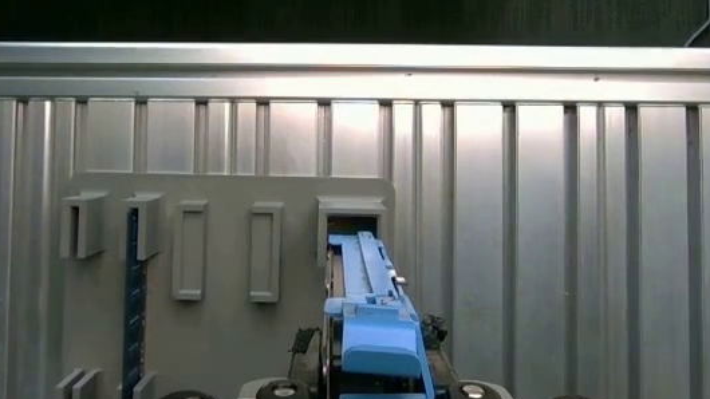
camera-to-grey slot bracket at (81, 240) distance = 0.308 metres
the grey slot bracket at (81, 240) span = 0.038 metres
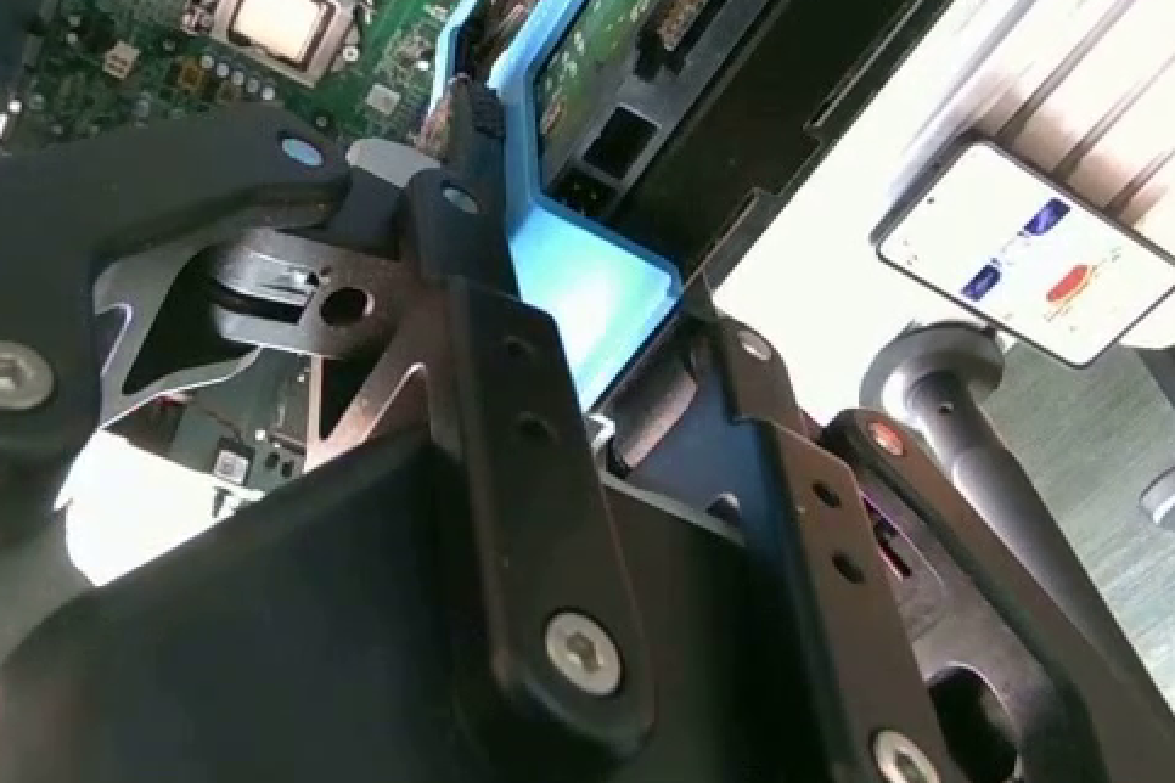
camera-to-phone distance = 0.484 metres
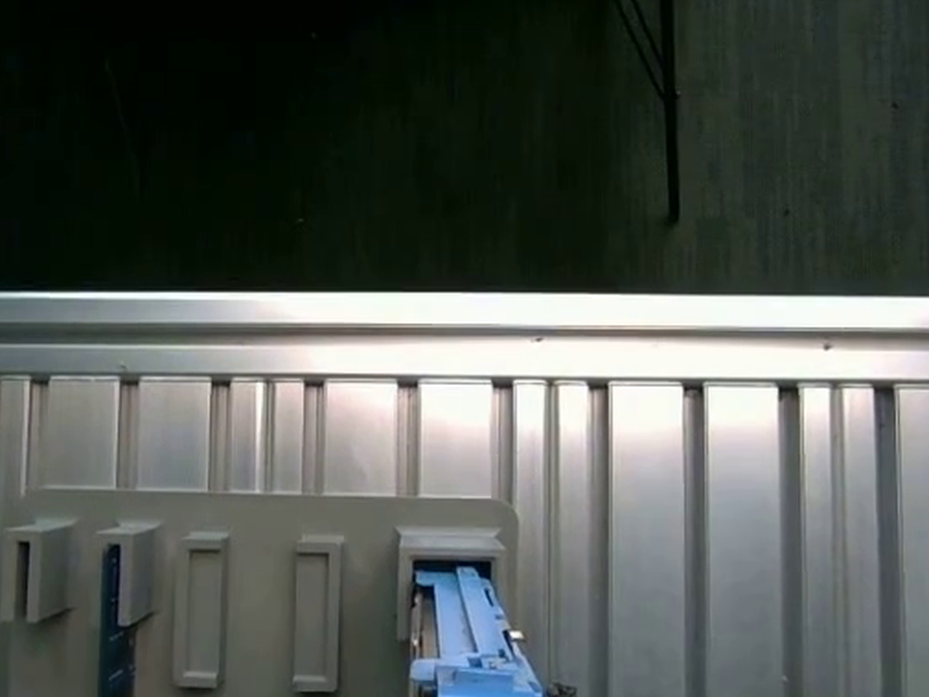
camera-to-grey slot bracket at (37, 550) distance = 0.275 metres
